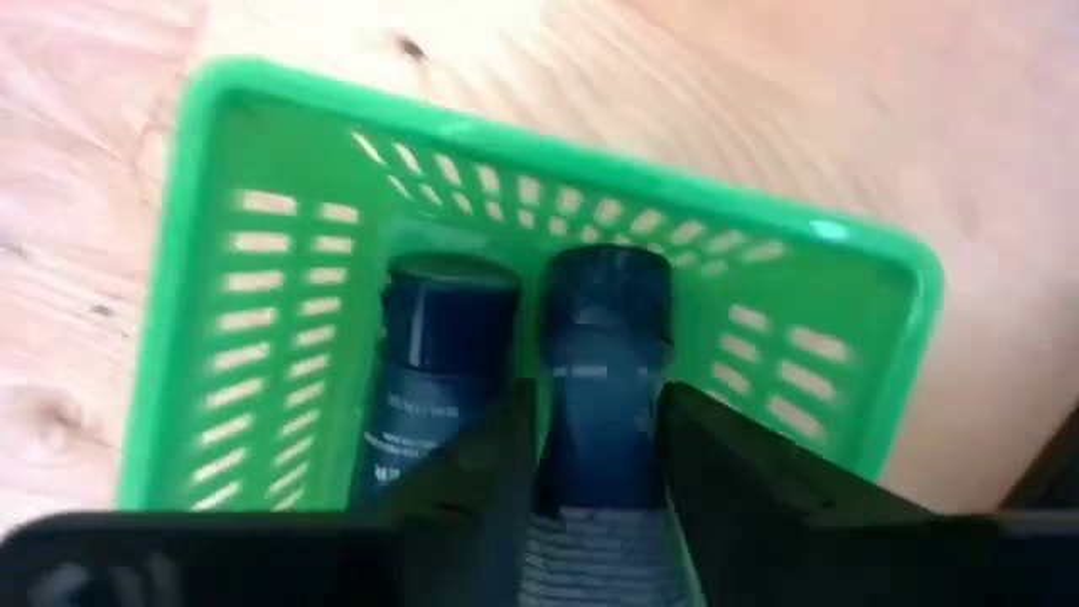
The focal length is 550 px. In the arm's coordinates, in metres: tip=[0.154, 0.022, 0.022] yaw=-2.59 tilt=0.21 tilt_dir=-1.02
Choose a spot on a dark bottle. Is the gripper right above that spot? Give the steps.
Dark bottle: pixel (602, 397)
Going straight down, the gripper lands at: (597, 403)
Offset right in the picture: about -0.001 m
Offset up in the picture: about 0.008 m
Picture right, in the arm's axes = (cos(yaw), sin(yaw)) = (cos(-2.59), sin(-2.59)) = (-0.852, -0.524)
Picture up, in the arm's axes = (-sin(yaw), cos(yaw)) = (0.524, -0.852)
Move = offset right * picture right + offset up * picture up = -0.001 * (-0.852, -0.524) + 0.008 * (0.524, -0.852) = (0.005, -0.006) m
Goal = tip + move = (0.154, 0.022) + (0.005, -0.006) = (0.159, 0.016) m
Distance to move = sqrt(0.005^2 + (-0.006)^2) = 0.008 m
Lined up (within 0.02 m)? 0.008 < 0.02, so yes
